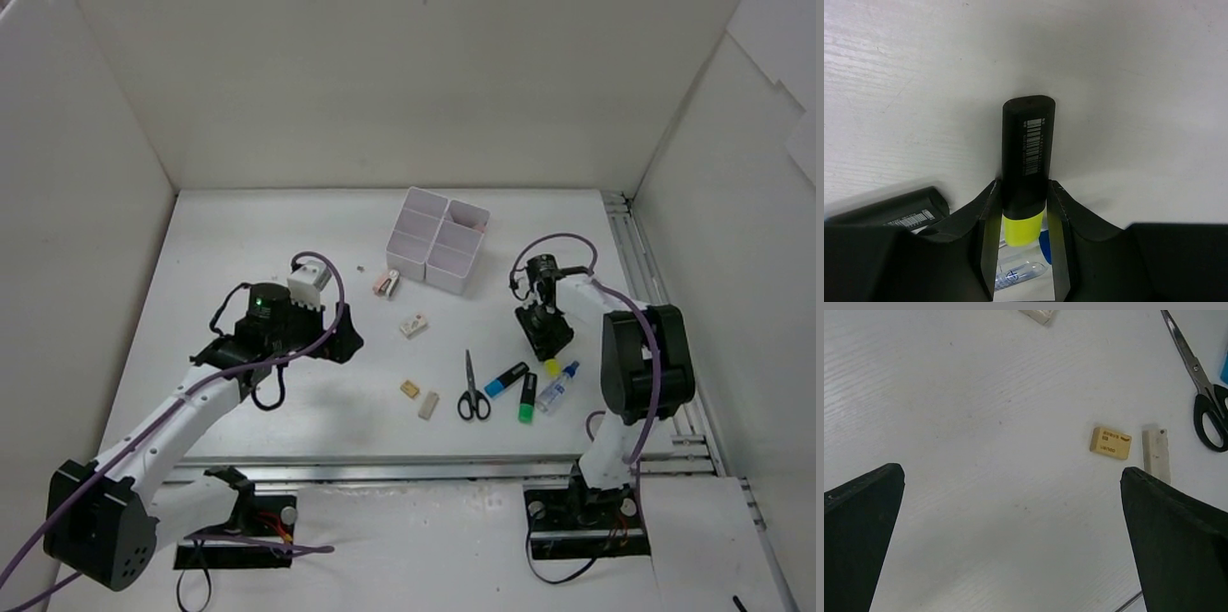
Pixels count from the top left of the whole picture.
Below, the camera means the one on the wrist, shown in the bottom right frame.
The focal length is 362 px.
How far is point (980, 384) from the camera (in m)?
0.29
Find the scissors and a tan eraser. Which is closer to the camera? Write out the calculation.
Scissors: pixel (1207, 385), depth ≈ 35.6 cm
Tan eraser: pixel (1111, 443), depth ≈ 31.1 cm
Depths: 31.1 < 35.6
Closer to the camera: tan eraser
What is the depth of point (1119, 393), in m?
0.33
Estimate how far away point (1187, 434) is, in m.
0.35
